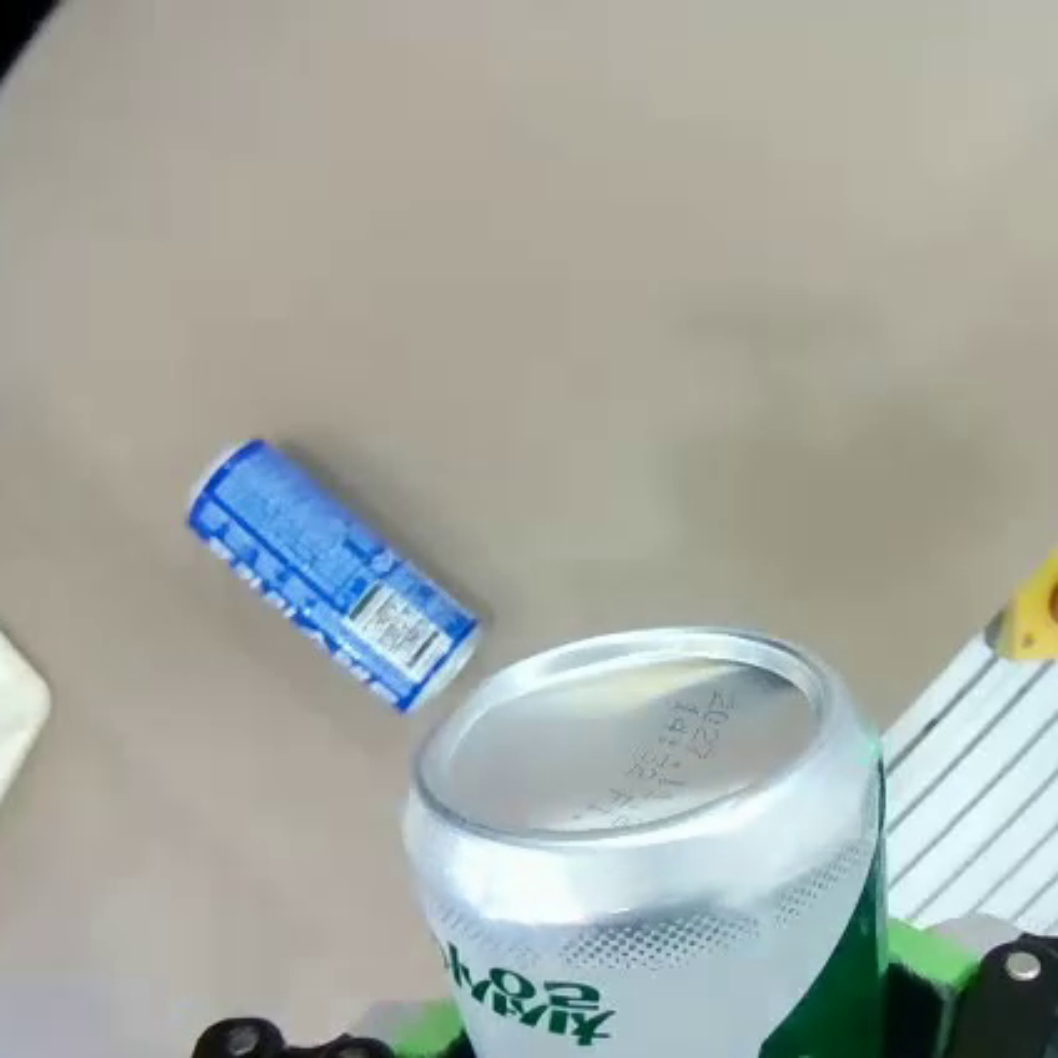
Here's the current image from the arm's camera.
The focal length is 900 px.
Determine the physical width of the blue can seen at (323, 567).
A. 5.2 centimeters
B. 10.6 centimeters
A. 5.2 centimeters

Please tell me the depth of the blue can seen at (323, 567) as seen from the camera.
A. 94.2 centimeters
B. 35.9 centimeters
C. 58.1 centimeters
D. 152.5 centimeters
B. 35.9 centimeters

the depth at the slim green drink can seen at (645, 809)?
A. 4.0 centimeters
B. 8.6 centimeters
B. 8.6 centimeters

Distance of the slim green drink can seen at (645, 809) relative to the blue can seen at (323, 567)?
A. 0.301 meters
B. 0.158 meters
A. 0.301 meters

